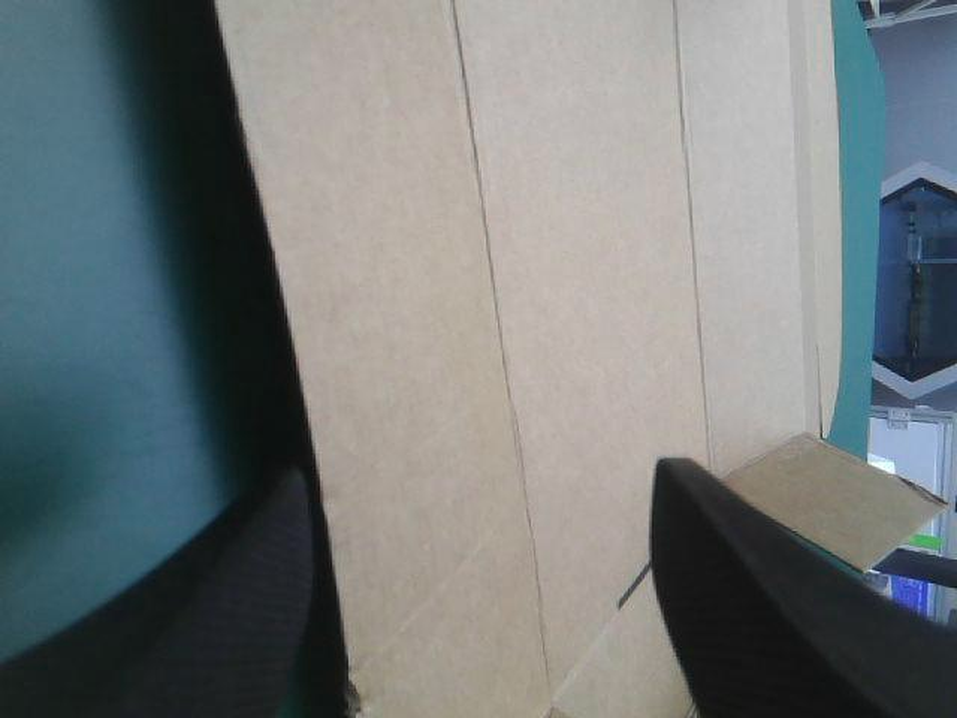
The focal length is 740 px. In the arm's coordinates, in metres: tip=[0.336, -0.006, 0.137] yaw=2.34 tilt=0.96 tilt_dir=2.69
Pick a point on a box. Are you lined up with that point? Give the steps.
Box: at (598, 269)
Going straight down, the gripper lands at: (224, 460)
Error right in the picture: about 0.171 m
Error up in the picture: about 0.037 m
Picture right, in the arm's axes = (cos(yaw), sin(yaw)) = (cos(2.34), sin(2.34)) = (-0.696, 0.718)
Picture up, in the arm's axes = (-sin(yaw), cos(yaw)) = (-0.718, -0.696)
Move = error right * picture right + error up * picture up = 0.171 * (-0.696, 0.718) + 0.037 * (-0.718, -0.696) = (-0.146, 0.097) m
New position = tip + move = (0.336, -0.006) + (-0.146, 0.097) = (0.190, 0.091) m
Length of the move = sqrt((-0.146)^2 + 0.097^2) = 0.175 m
Lined up (within 0.02 m)? 0.175 >= 0.02, so no
